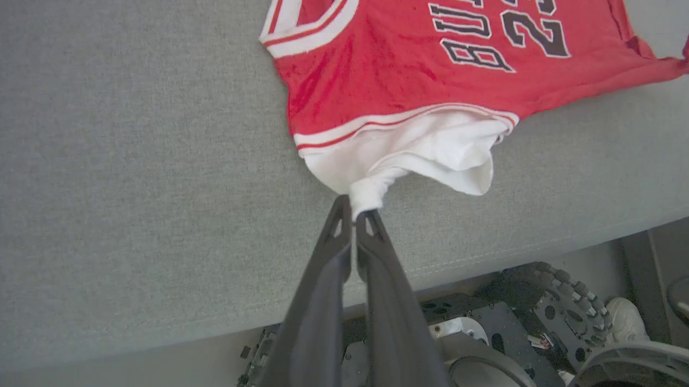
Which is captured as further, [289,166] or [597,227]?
[597,227]

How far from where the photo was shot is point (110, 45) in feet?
0.565

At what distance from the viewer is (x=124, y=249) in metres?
0.171

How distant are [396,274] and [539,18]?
0.336 meters

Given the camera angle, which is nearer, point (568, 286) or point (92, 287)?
point (92, 287)

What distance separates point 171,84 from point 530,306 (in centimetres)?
62.0

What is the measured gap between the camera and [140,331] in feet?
0.586

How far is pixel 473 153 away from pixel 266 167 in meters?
0.137

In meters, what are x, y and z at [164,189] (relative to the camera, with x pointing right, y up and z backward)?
(-0.122, 0.003, -0.176)

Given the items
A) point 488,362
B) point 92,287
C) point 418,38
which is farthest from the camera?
point 488,362

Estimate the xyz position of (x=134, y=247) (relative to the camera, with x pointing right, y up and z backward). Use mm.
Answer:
(-140, -36, -173)

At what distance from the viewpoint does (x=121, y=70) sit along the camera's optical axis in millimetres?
173

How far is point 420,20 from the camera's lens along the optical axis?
0.223 meters

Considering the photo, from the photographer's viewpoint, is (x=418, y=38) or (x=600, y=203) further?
(x=600, y=203)

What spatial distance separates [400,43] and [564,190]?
0.220 meters

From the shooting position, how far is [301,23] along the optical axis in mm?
200

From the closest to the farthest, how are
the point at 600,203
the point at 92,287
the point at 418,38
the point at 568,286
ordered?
1. the point at 92,287
2. the point at 418,38
3. the point at 600,203
4. the point at 568,286

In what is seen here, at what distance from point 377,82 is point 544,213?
0.209m

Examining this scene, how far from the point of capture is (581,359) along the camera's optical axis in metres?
0.464

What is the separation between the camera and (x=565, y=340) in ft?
1.531

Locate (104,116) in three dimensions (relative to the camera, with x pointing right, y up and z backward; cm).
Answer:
(-16.1, 5.1, -16.9)

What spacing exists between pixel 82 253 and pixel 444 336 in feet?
1.563

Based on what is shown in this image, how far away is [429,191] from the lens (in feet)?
0.732
